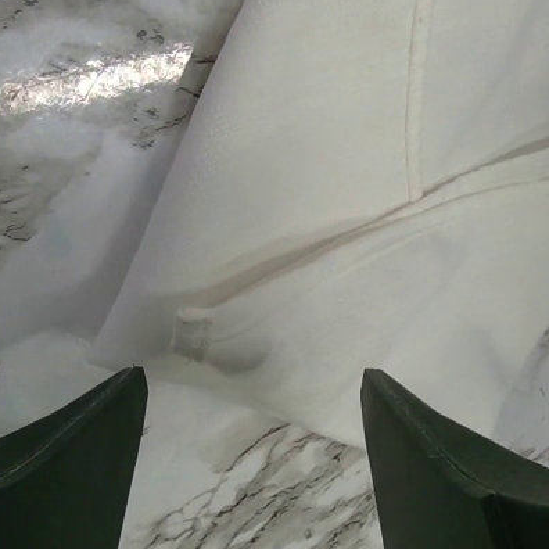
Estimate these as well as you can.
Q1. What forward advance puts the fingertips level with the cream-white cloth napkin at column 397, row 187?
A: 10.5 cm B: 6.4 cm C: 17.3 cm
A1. A

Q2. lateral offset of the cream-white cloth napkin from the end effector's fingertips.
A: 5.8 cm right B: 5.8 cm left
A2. A

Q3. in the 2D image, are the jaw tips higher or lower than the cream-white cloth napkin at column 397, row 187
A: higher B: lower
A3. B

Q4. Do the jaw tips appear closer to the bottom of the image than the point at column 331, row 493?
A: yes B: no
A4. B

